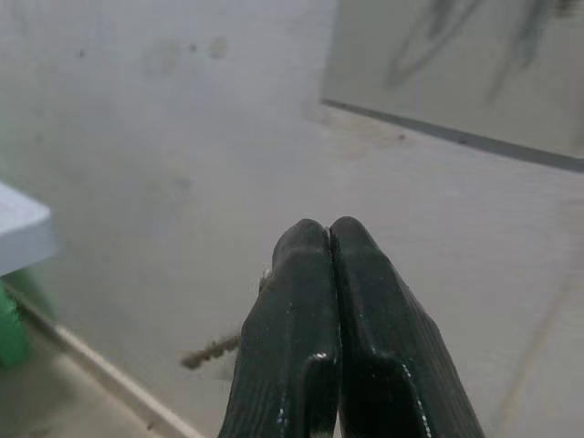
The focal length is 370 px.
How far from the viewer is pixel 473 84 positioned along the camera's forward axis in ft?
1.037

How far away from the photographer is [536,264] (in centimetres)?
34.2

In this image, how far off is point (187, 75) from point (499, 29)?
362mm

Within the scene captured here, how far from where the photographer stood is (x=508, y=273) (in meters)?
0.357

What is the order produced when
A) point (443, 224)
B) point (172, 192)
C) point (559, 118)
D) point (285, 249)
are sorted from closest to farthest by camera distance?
point (285, 249)
point (559, 118)
point (443, 224)
point (172, 192)

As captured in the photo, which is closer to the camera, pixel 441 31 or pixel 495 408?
pixel 441 31

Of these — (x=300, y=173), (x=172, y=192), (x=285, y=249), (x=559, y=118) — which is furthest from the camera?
(x=172, y=192)

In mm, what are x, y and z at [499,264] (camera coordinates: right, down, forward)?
(201, 46, 358)

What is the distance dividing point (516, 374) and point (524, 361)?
0.019m

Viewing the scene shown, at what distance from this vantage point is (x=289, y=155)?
44.7cm

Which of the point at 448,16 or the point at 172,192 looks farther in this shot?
the point at 172,192

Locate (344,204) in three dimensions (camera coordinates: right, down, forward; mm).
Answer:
(61, -14, 430)

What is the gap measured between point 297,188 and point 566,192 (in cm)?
26.7

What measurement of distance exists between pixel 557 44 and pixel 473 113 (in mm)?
72

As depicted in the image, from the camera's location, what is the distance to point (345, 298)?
6.6 centimetres

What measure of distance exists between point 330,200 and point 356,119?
98 millimetres

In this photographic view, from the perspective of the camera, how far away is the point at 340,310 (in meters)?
0.066

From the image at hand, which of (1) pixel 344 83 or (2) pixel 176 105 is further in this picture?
(2) pixel 176 105

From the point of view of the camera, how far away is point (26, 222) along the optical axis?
1.134 feet

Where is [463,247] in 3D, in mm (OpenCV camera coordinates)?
(171, 31, 371)

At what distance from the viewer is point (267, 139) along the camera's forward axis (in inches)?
17.96

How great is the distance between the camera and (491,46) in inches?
11.79

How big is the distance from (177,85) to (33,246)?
0.270 meters
